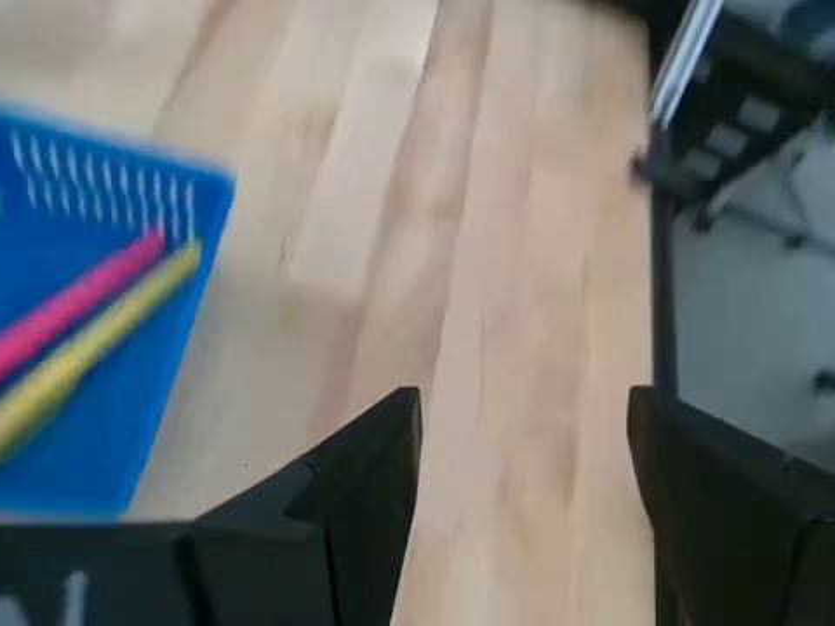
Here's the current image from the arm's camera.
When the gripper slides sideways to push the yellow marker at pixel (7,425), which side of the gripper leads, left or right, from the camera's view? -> Left
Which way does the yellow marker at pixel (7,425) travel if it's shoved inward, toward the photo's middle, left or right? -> Right
